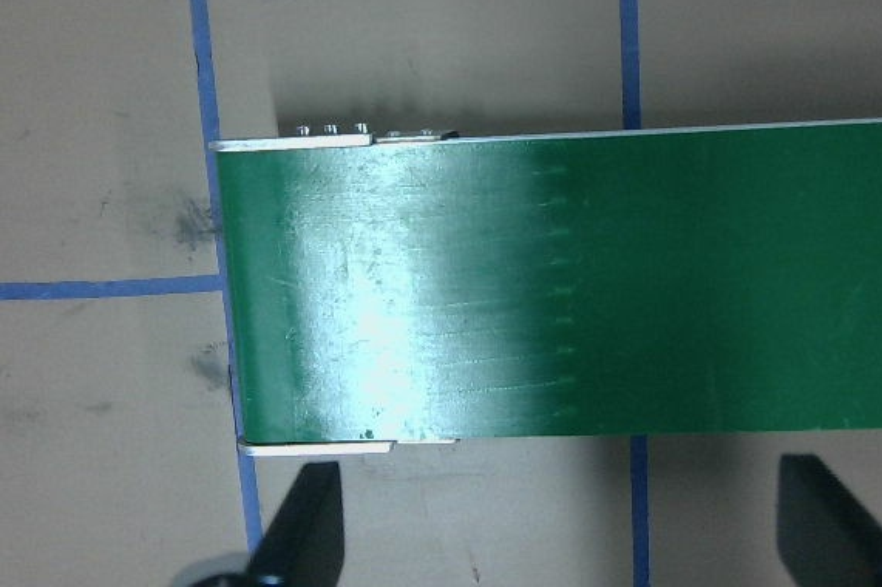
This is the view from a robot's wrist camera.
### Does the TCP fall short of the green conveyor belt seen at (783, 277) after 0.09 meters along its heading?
yes

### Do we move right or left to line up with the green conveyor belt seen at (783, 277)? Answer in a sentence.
That's right.

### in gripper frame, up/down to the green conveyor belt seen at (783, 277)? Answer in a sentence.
Shift 0.009 meters up to line up.

